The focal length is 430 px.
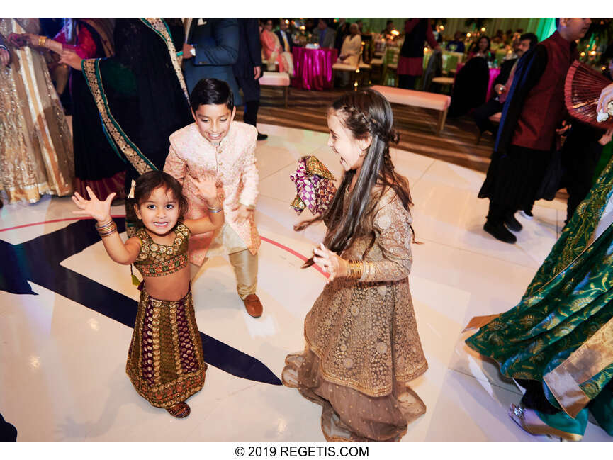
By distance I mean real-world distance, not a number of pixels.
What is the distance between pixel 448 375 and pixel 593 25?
1036 centimetres

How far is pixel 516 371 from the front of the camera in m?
1.91

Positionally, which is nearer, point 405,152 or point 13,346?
point 13,346

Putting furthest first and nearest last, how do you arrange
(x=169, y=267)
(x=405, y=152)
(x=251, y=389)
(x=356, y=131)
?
(x=405, y=152)
(x=251, y=389)
(x=169, y=267)
(x=356, y=131)

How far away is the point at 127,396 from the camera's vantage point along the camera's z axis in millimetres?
1834

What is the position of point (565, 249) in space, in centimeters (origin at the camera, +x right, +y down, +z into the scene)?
(116, 9, 195)

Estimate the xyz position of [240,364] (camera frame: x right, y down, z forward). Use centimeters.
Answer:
(-31, 64, 205)

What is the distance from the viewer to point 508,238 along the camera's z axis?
338 cm

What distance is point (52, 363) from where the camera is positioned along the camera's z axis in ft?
6.47

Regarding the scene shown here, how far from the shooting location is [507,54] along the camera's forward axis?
8073mm

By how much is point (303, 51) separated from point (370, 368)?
810cm

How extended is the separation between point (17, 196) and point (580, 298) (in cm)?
377

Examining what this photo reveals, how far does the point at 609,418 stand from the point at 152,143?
2.26 metres

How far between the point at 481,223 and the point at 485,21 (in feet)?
39.1

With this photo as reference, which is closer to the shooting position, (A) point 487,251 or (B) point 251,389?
(B) point 251,389

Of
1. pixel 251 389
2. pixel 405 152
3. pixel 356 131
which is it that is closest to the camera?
pixel 356 131

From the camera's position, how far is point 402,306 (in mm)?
1549

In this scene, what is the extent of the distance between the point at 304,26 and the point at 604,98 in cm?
1037

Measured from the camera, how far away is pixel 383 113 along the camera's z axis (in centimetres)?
128

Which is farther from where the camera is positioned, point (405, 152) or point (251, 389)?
point (405, 152)

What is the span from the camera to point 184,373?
178 cm

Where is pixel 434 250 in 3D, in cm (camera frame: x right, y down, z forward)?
(94, 15, 321)

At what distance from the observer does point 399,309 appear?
5.07 ft
